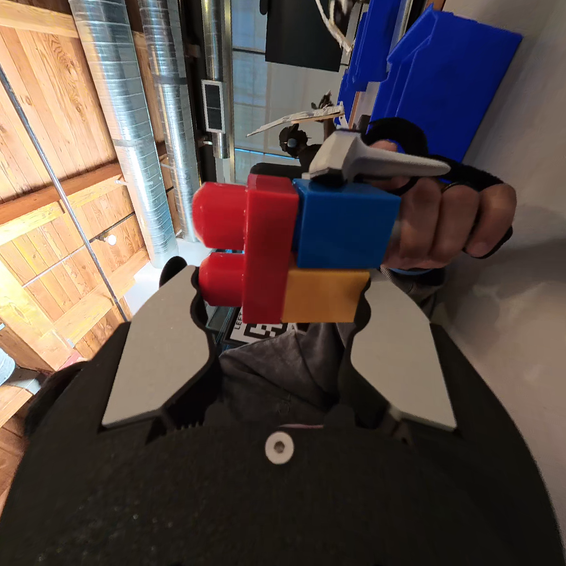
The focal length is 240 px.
- Check whether the distance from the camera to the yellow block at column 321, row 295 is below 0.8 feet. True or false?
- True
- What's the straight distance from the yellow block at column 321, row 295 over to the surface at column 97, row 162? A rough figure will do.
- About 12 feet
- Tell me which of the blue block at column 343, row 223 and the surface at column 97, row 162 is more distant from the lens.
- The surface at column 97, row 162
- Guess how far the surface at column 23, row 72 is from the lens. A rough figure will do.
- About 7 feet
- What's the 3D distance the blue block at column 343, row 223 to the surface at column 109, row 316? A rough figure will do.
- About 14 feet
- distance camera the surface at column 109, row 316
A rough figure will do.
- About 11 feet
- Please determine how far apart the surface at column 208, row 312 and the surface at column 465, row 475 are. A rough figure will do.
- About 12 feet
